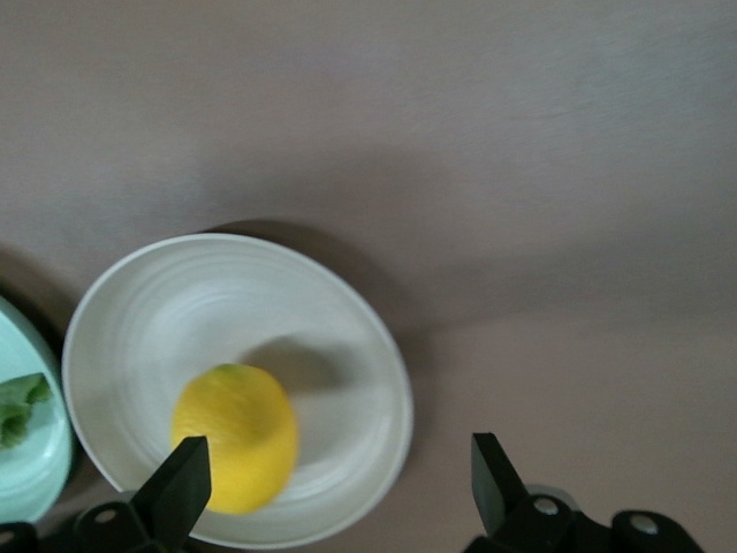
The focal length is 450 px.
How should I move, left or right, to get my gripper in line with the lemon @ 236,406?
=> From what I can see, left.
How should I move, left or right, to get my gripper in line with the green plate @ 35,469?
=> From what I can see, left.
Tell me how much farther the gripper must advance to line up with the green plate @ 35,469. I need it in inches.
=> I'd say 5.4 inches.
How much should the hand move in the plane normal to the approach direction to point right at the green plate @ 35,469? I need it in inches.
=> The gripper should go 8.8 inches left and 3.5 inches down.
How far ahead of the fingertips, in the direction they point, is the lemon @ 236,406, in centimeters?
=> About 6.1 centimeters.
